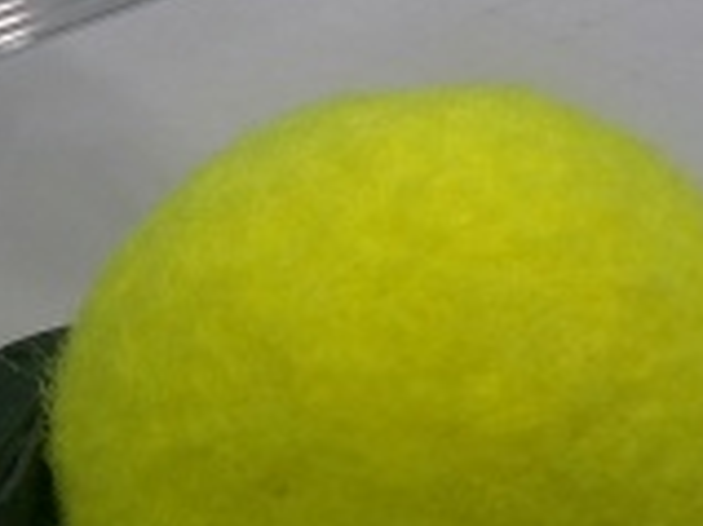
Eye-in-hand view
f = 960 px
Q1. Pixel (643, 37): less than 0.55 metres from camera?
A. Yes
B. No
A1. A

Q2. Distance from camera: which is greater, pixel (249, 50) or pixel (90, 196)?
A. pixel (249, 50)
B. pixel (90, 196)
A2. A

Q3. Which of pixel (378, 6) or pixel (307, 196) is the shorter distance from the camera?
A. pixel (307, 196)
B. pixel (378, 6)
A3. A

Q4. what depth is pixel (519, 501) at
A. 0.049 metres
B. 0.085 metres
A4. A

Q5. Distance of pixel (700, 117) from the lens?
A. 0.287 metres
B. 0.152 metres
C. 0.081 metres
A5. A

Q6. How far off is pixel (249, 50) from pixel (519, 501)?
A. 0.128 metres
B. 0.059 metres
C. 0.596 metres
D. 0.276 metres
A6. D

